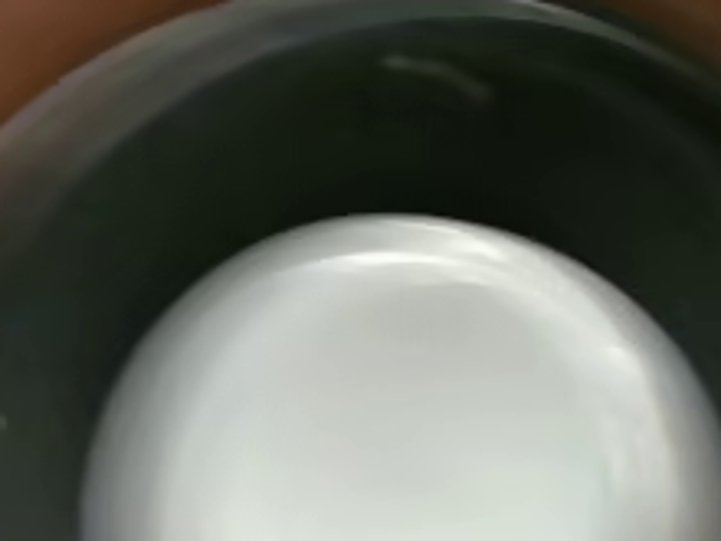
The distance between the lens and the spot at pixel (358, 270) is 34.6 centimetres.
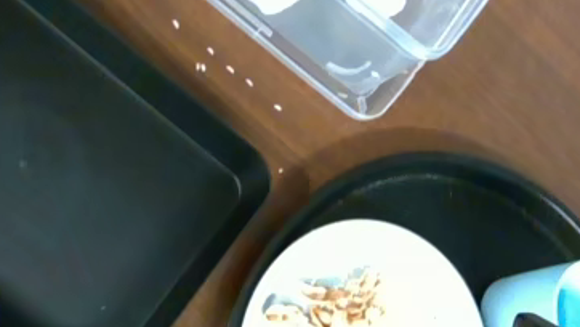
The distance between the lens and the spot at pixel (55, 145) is 33.3 centimetres.
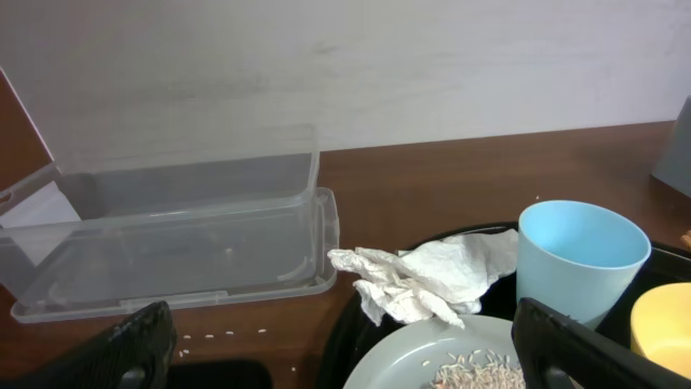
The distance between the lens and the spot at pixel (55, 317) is 33.4 centimetres.
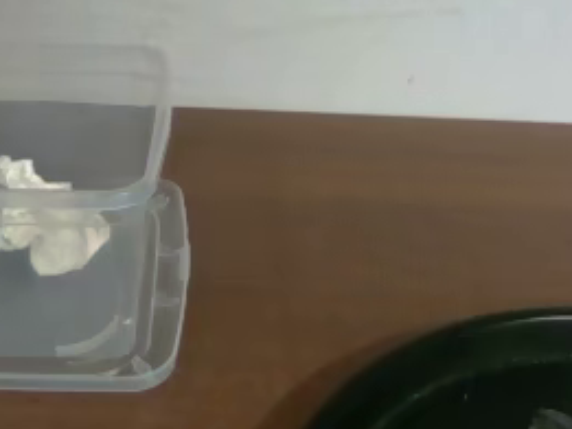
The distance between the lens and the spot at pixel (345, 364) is 36.1 centimetres.
